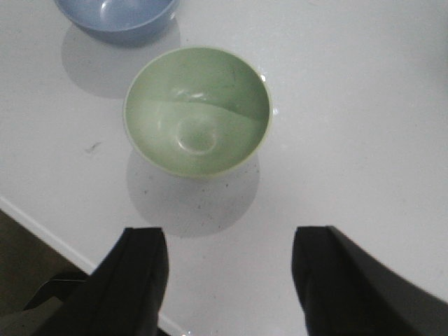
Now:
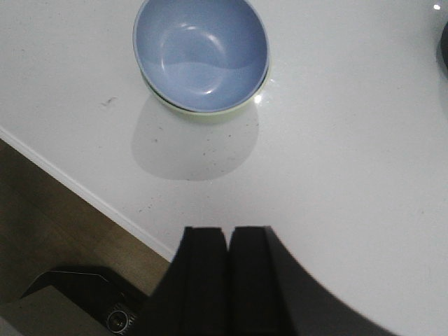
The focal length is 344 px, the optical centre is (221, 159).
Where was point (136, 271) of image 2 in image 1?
hidden
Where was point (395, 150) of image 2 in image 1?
[412, 199]
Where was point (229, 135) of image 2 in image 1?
[227, 184]
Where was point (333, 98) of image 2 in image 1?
[342, 137]
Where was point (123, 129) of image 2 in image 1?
[110, 178]
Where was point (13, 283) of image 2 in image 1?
[19, 289]
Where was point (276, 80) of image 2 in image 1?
[279, 117]
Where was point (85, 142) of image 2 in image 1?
[69, 195]
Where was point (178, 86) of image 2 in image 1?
[168, 131]
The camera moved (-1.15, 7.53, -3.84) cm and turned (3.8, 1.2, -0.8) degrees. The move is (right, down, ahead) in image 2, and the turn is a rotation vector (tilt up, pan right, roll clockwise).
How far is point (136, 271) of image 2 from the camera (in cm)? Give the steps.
Match in image 1: hidden, so can't triangulate
Estimated depth ≈ 101.2 cm
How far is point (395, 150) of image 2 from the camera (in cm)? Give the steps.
Match in image 1: (412, 199)
Lens distortion: small
Without the rotation = (412, 199) rotated by (-3.8, -1.2, 0.8) degrees = (404, 224)
Disparity in y = 224 - 150 = 74 px
Pixels from centre = 224 - 159 = 65 px
Depth = (focal length * move down - pixels from centre * move ahead) / disparity = (344 * 7.53 - 65 * (-3.84)) / 74 = (2590.32 - (-249.6)) / 74 = 2839.92 / 74 = 38.4 cm
